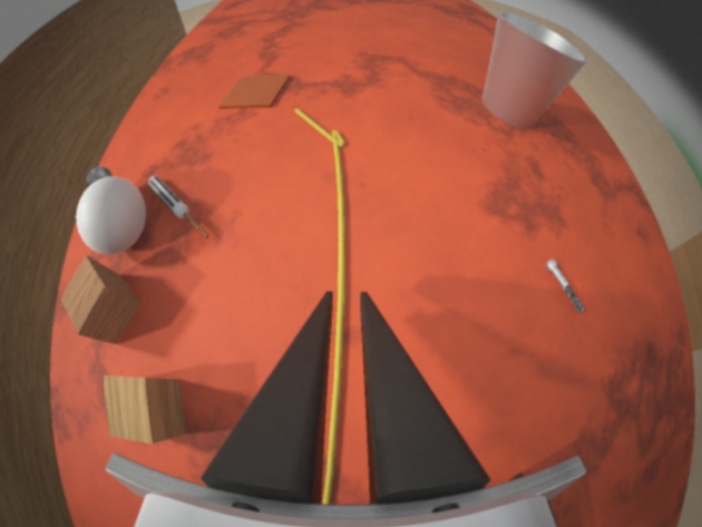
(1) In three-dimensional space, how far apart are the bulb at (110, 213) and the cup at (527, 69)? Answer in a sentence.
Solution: The estimated distance from the cup at (527, 69) to the bulb at (110, 213) is 33.0 cm.
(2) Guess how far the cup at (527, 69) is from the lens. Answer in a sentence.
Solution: Looking through the camera, the cup at (527, 69) is about 15.9 cm away.
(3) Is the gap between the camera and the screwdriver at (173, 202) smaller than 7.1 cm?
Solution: no
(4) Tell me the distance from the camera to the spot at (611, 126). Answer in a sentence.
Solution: The spot at (611, 126) has a depth from the camera of 131.1 cm.
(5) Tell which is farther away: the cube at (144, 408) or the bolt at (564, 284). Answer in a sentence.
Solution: Given the cube at (144, 408) and the bolt at (564, 284), the farther one from the lens is the bolt.
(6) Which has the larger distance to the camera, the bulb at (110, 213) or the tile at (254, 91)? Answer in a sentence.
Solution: Of the bulb at (110, 213) and the tile at (254, 91), the camera is farther from the tile.
